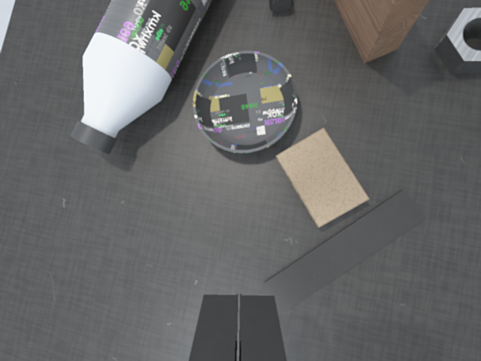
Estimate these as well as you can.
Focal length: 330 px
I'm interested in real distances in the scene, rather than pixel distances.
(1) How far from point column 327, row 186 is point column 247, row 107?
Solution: 9 centimetres
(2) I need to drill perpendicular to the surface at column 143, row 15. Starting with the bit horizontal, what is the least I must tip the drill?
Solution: 69°
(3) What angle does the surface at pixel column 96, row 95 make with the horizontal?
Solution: 26°
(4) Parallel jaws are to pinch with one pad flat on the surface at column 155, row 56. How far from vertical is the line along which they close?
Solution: 57°
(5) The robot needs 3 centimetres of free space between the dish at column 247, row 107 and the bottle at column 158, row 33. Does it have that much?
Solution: nope
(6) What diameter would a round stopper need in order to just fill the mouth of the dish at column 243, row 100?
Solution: 7 centimetres
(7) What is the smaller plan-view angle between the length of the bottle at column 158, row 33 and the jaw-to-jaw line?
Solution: 65°
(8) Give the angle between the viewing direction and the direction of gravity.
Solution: 11°
